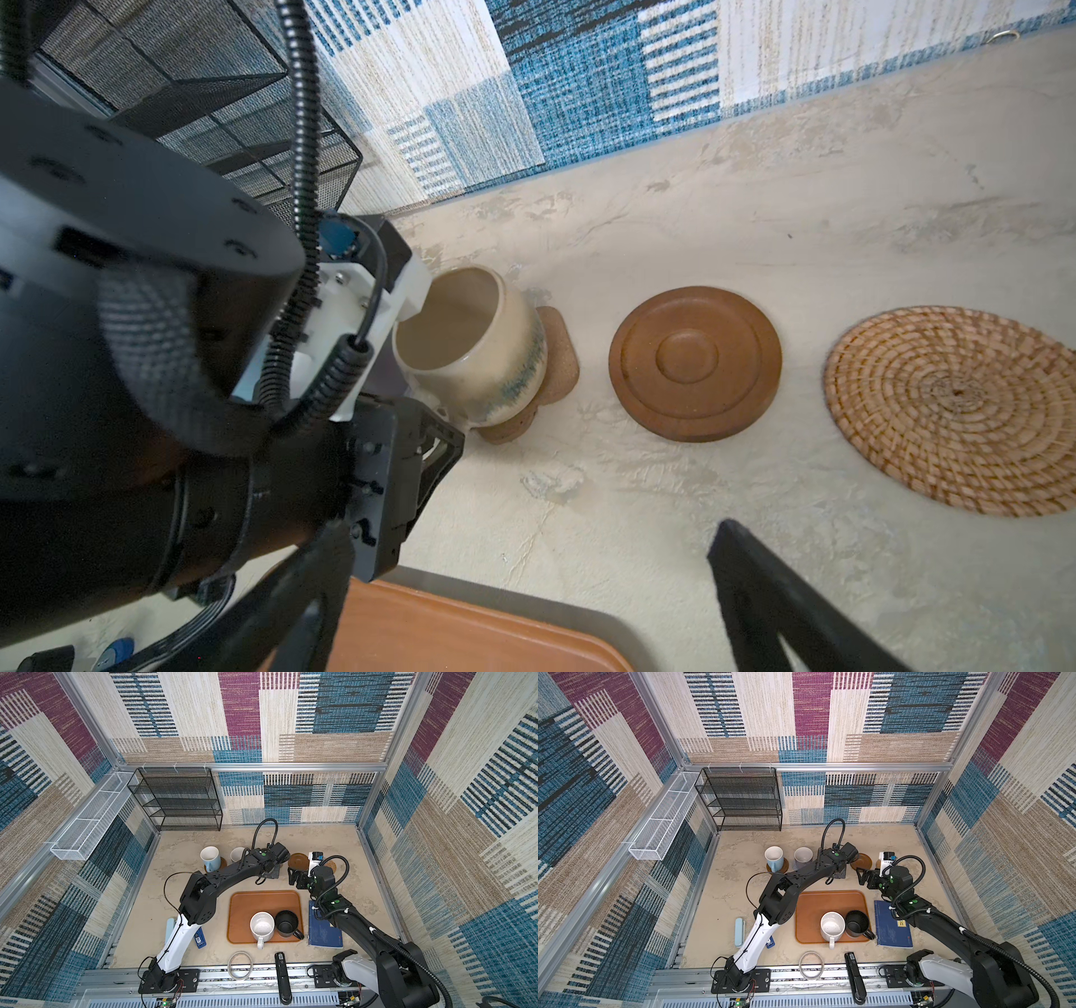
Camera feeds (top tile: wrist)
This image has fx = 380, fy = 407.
distance from camera to the dark brown wooden coaster at [695, 362] (cm)?
=> Approximately 25.8 centimetres.
distance from camera to the rattan coaster at [953, 407] (cm)?
=> Approximately 19.2 centimetres.
distance from camera to the tan flower coaster at [559, 354] (cm)?
=> Approximately 30.8 centimetres.
how much left or right till im lined up with the tan flower coaster at [559, 354]
Give it in cm.
=> 2.6 centimetres to the right.
Where is the dark brown wooden coaster at [695, 362] left-right relative to the gripper fingers, and how far (cm)?
=> 11.5 centimetres to the right to line up with the dark brown wooden coaster at [695, 362].
